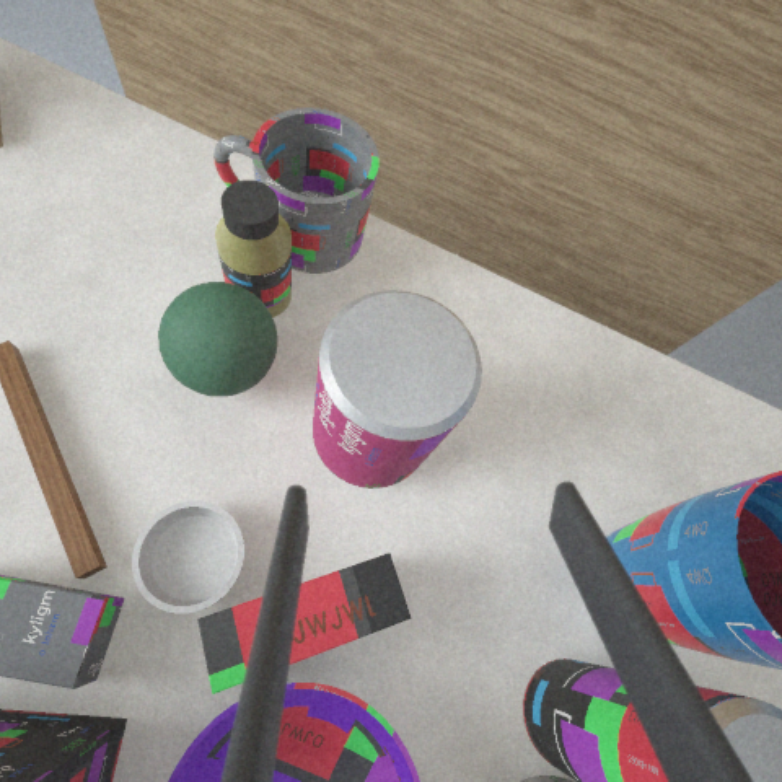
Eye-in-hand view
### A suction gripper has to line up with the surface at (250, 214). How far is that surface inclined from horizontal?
0 deg.

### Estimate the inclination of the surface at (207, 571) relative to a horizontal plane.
0 deg.

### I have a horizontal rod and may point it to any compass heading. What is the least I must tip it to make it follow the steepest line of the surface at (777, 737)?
0 deg.

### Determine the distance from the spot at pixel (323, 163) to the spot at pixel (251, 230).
4.8 inches.

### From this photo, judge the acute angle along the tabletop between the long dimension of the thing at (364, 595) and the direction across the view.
19 deg.

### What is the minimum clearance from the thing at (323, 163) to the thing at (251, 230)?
0.2 inches.

